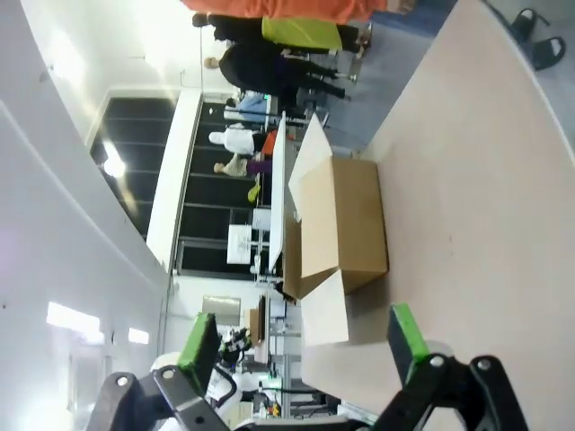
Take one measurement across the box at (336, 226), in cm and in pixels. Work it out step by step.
Real span ≈ 37.1 cm
Opposite edges: (336, 157), (336, 341)
Span in the image = 341 - 157 = 184 px
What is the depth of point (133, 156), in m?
5.17
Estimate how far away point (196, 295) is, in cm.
541.2
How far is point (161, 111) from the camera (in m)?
5.39
